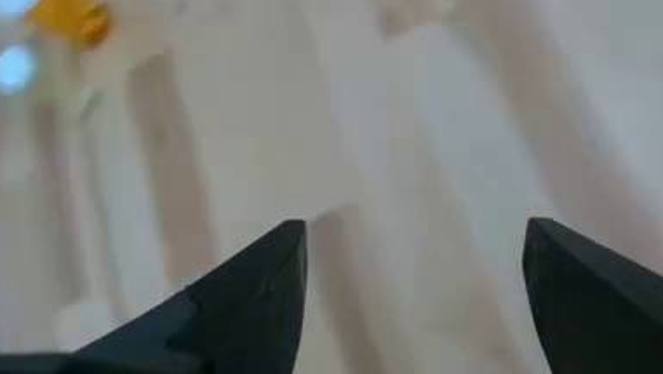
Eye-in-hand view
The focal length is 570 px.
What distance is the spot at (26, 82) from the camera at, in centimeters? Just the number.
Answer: 34.8
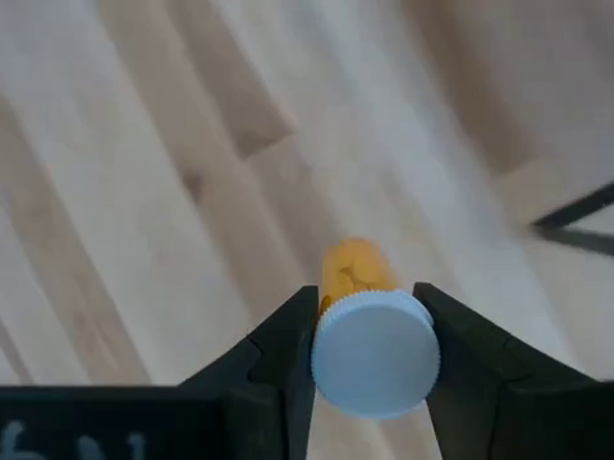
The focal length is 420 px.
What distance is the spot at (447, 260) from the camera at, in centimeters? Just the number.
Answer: 25.6
